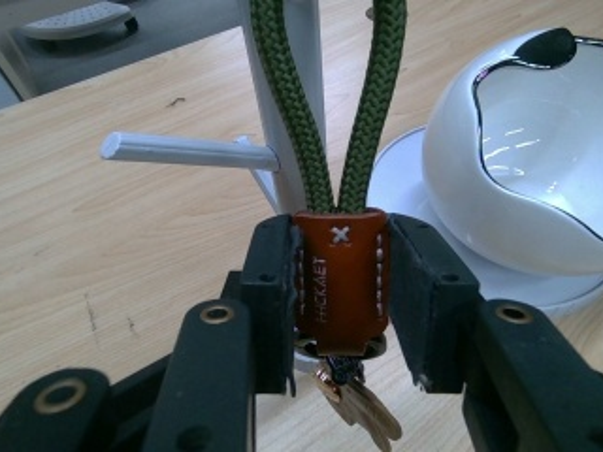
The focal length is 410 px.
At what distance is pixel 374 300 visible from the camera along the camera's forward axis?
0.316 feet

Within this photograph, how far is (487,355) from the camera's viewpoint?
67mm

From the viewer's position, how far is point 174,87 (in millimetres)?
401

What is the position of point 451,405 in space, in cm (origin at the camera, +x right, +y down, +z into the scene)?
(7.7, 9.2, 20.9)

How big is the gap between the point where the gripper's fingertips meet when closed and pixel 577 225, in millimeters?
124

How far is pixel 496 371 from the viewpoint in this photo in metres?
0.06

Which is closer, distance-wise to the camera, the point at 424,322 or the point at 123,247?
the point at 424,322

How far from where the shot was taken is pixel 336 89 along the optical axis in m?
0.38

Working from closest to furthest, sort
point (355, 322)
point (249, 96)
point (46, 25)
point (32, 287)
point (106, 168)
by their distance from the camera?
point (355, 322), point (32, 287), point (106, 168), point (249, 96), point (46, 25)

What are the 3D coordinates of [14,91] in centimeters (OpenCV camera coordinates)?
(-90.6, -42.5, 127.6)

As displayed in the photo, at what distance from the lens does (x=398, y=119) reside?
35.1 centimetres

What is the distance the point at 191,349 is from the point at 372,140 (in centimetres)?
6.1

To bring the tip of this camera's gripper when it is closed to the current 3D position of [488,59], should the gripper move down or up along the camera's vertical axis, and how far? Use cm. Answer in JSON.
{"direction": "up", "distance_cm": 9.1}

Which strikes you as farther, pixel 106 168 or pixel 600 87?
pixel 106 168

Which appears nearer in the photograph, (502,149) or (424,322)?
(424,322)

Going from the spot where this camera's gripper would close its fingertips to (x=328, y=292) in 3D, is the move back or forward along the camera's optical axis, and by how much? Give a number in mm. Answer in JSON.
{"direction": "back", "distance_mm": 18}

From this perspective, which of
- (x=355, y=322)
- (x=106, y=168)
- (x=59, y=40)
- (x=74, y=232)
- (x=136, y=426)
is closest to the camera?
(x=136, y=426)

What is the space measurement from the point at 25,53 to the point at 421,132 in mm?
2055

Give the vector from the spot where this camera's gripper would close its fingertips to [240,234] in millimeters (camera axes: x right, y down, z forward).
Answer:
(-51, -2, 169)

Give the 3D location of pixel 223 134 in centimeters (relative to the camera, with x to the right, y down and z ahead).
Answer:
(-6.7, -7.9, 35.1)

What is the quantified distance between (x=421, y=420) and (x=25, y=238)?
286mm

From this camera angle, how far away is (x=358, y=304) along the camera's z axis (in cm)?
9.6

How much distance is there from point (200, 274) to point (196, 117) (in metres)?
0.17

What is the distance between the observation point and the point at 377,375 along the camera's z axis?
0.22 meters

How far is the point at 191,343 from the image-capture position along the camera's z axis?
64mm

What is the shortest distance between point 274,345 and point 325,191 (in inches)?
1.60

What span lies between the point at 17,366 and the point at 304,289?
221mm
